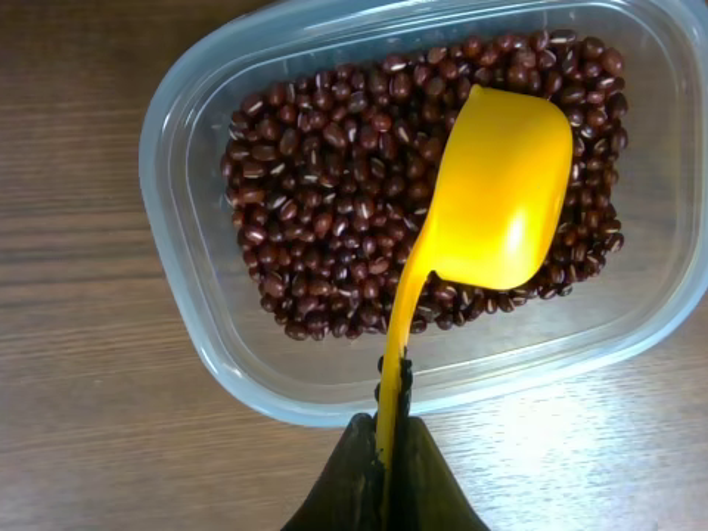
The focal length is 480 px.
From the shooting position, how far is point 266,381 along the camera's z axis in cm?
22.2

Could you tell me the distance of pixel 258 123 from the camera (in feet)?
0.57

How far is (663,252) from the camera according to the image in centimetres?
21.0

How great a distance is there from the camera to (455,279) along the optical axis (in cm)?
15.1

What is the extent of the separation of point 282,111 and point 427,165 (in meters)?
0.05

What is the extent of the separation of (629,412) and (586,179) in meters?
0.14

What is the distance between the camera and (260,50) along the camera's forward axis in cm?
17.6

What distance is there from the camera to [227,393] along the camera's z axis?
0.733 ft

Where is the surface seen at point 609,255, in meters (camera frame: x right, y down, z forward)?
(0.117, -0.004, 0.209)

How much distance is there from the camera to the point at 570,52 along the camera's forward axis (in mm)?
163

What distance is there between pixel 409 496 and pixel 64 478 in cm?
23.2

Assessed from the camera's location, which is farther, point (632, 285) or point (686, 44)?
point (632, 285)

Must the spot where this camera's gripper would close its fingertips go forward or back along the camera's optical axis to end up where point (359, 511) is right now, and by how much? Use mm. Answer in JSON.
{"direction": "back", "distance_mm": 35}

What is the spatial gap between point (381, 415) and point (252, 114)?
0.405 ft

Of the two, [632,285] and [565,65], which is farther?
[632,285]

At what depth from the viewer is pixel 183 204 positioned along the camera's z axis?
0.643 ft

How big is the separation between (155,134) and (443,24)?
0.375ft

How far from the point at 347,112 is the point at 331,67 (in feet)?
0.07

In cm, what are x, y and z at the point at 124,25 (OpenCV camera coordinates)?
(-8.3, -8.7, 17.9)

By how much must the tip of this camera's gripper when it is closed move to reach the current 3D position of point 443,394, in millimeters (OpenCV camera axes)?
(35, 27, 133)

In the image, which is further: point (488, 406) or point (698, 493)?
point (698, 493)

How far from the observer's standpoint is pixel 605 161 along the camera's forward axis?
168 mm

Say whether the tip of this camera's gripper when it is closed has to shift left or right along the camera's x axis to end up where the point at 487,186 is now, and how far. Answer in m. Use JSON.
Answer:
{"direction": "right", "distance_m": 0.031}

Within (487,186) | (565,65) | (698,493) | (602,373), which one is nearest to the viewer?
(487,186)

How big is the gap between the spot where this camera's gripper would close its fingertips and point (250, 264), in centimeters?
10.8

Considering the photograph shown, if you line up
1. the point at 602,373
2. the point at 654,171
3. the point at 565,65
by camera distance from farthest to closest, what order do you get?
the point at 602,373 > the point at 654,171 > the point at 565,65

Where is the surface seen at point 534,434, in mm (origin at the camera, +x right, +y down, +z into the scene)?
(92, 86, 236)
